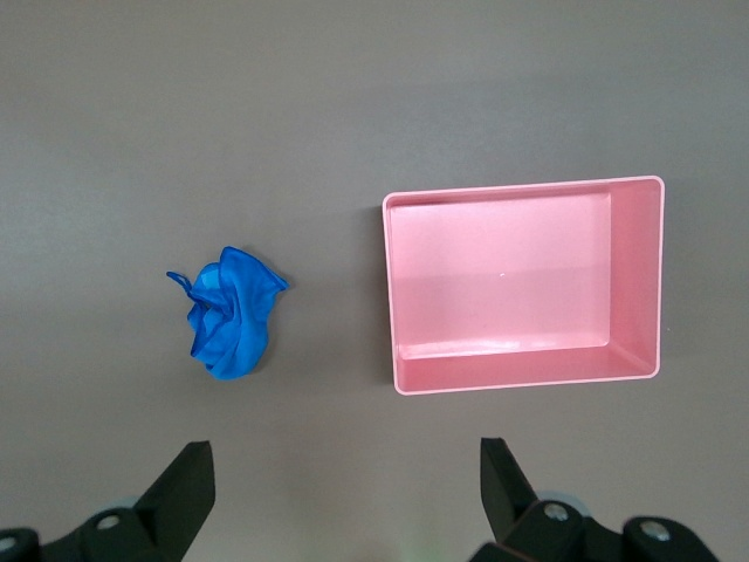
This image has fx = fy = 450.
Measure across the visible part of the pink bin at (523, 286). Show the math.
Actual size ≈ 33.5 cm
Edges: (389, 294), (660, 276)
Size in the image = √((660 - 389)² + (294 - 276)²) = 272 px
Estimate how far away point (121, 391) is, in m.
0.656
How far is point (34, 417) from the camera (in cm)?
66.3
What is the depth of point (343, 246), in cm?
61.6
